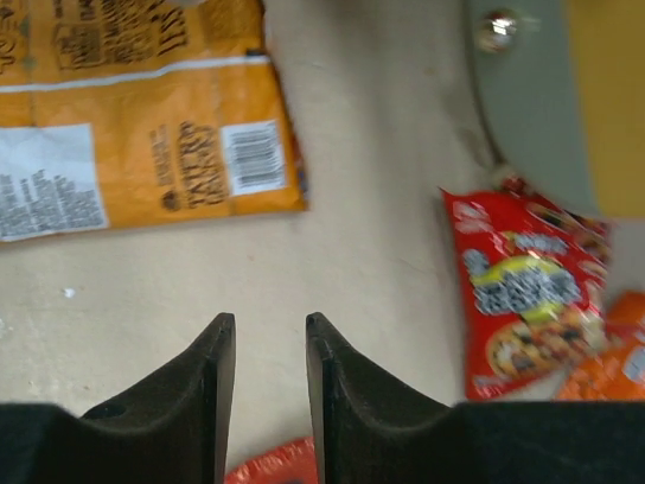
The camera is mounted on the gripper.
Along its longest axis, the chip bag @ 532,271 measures four inches.
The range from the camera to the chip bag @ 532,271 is eleven inches.
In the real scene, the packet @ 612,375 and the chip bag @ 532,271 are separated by four inches, point to point.
